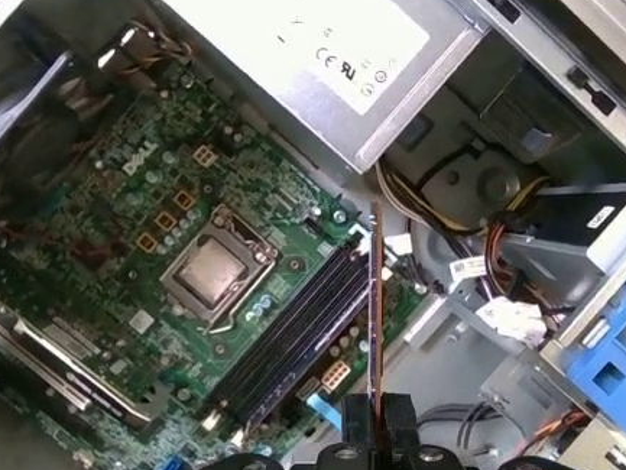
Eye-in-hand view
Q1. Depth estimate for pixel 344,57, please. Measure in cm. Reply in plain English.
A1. Roughly 23.1 centimetres.

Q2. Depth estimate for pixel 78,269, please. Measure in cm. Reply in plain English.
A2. Roughly 37.7 centimetres.

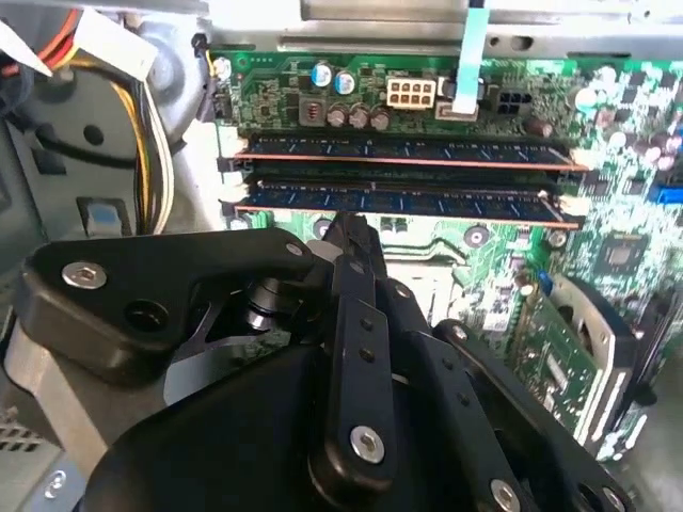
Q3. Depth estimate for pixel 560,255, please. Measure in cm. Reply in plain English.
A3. Roughly 21.0 centimetres.

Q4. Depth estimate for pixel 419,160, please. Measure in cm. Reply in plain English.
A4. Roughly 16.1 centimetres.

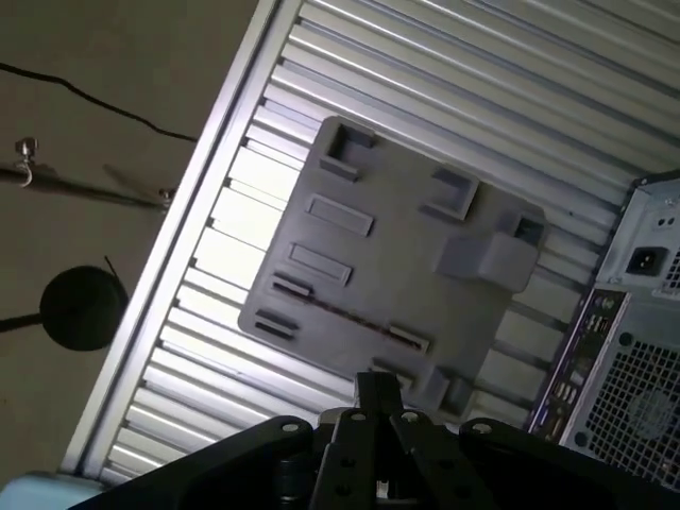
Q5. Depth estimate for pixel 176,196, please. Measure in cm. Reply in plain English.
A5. Roughly 37.3 centimetres.

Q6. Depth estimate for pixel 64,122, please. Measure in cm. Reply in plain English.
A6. Roughly 116.6 centimetres.

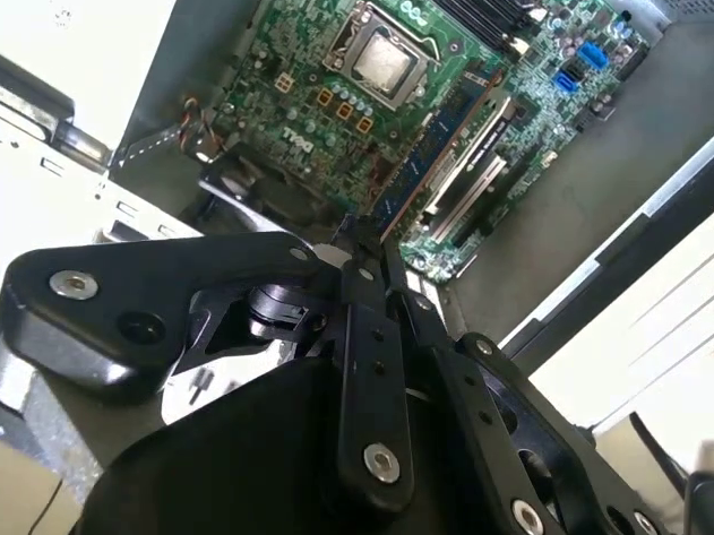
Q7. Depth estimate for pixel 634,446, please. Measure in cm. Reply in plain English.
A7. Roughly 88.5 centimetres.

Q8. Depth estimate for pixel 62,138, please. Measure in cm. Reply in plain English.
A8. Roughly 21.3 centimetres.

